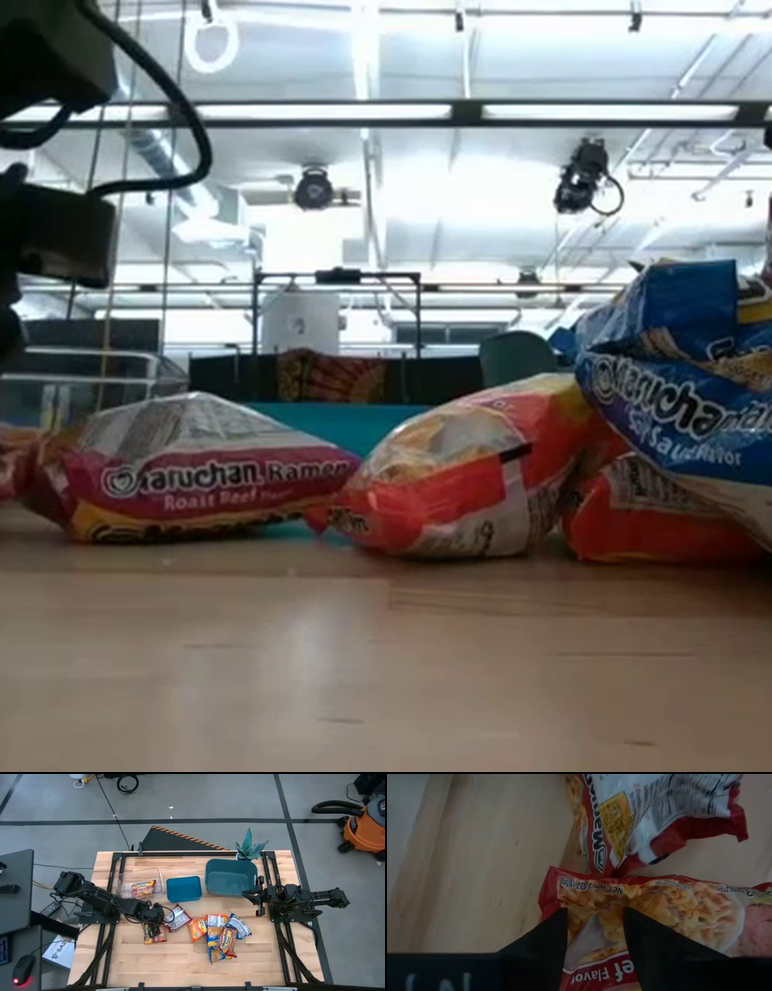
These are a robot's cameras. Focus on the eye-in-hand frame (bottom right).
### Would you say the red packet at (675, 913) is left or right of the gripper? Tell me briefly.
With the gripper as reference, the red packet at (675, 913) sits to the right.

